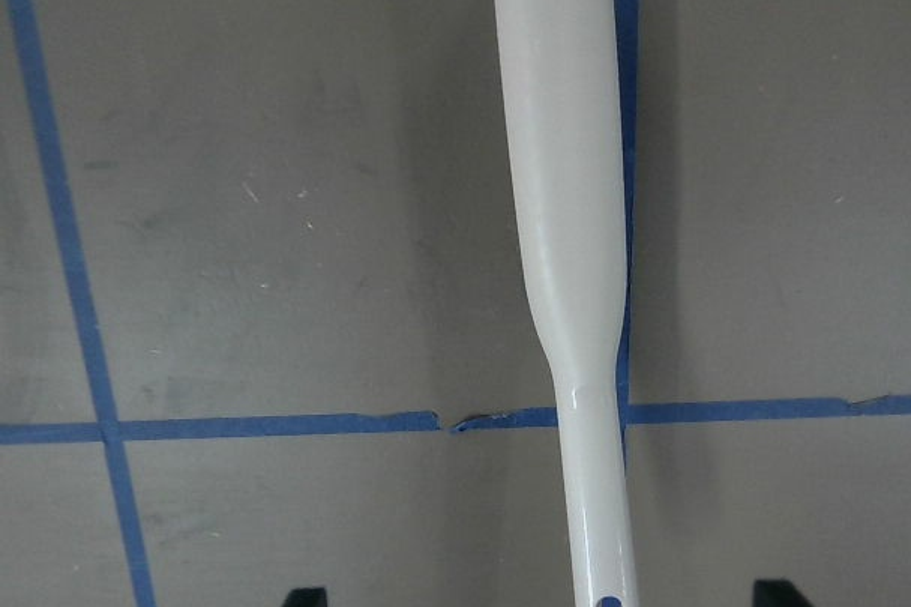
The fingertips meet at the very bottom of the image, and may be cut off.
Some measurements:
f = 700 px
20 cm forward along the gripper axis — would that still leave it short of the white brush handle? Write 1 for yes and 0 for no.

0

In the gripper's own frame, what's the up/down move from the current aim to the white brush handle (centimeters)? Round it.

up 15

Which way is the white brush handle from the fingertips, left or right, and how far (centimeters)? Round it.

right 1

